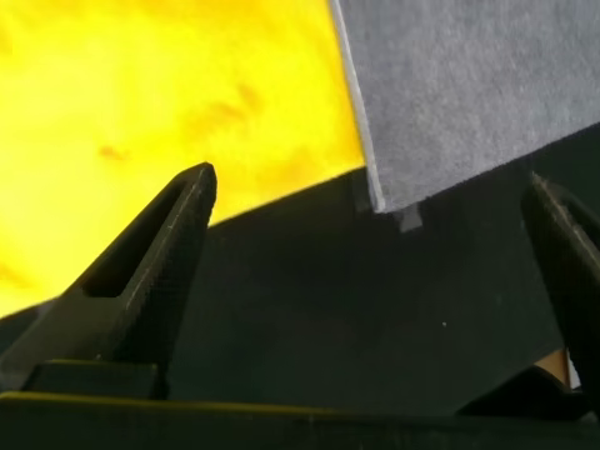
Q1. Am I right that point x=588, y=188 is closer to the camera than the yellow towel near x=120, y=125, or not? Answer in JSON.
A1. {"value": false}

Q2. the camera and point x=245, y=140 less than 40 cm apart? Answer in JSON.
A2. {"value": true}

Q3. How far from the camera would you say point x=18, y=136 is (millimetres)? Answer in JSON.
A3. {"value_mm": 213}

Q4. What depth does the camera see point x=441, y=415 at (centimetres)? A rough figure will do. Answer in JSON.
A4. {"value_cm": 32}

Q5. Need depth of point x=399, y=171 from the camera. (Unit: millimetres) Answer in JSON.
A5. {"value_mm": 264}

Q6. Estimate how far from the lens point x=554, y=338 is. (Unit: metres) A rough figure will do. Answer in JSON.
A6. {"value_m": 0.33}

